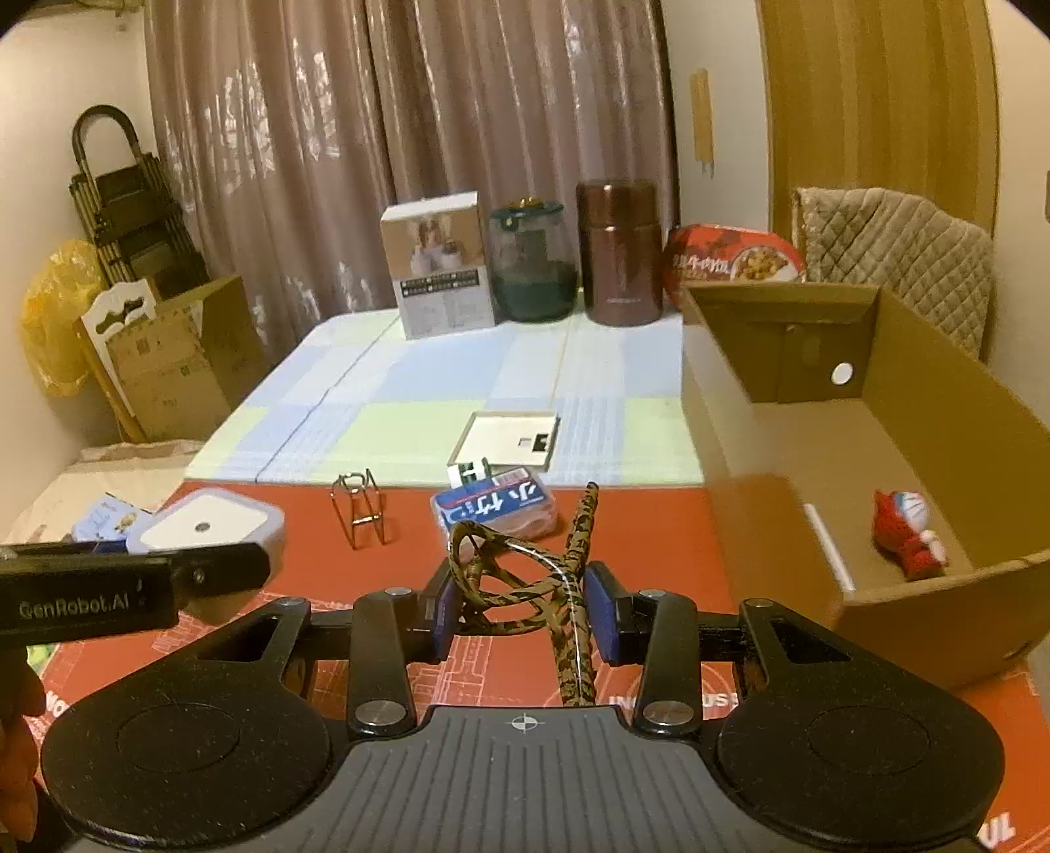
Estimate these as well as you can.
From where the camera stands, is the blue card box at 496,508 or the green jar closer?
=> the blue card box
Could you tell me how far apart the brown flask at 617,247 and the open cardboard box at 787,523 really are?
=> 0.483 meters
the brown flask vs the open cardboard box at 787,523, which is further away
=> the brown flask
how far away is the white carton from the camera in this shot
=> 0.613 meters
